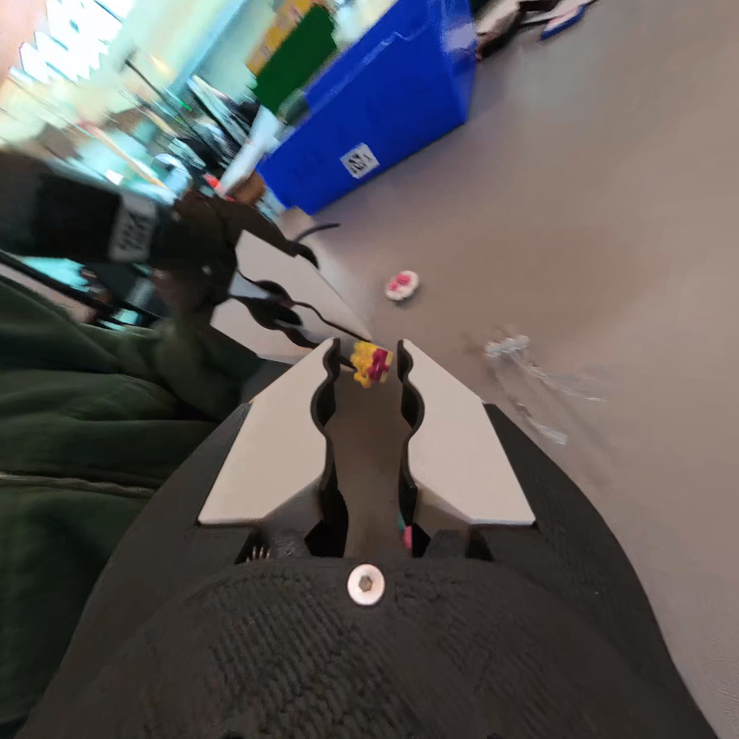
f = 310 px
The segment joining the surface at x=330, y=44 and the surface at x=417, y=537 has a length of 121.8 cm.
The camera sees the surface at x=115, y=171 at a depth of 456.6 cm.
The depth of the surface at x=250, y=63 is 89.0 cm.
